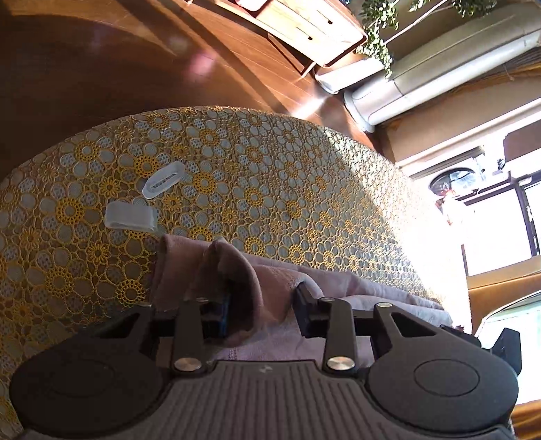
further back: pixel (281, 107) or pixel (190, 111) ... pixel (281, 107)
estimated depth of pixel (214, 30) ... 103.2 cm
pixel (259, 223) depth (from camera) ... 23.1 cm
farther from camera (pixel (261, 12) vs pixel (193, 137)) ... pixel (261, 12)
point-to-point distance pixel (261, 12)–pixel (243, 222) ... 123.3 cm
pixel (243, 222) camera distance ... 22.0 cm
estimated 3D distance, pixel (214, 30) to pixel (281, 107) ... 54.3 cm
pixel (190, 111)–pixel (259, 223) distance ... 12.0 cm
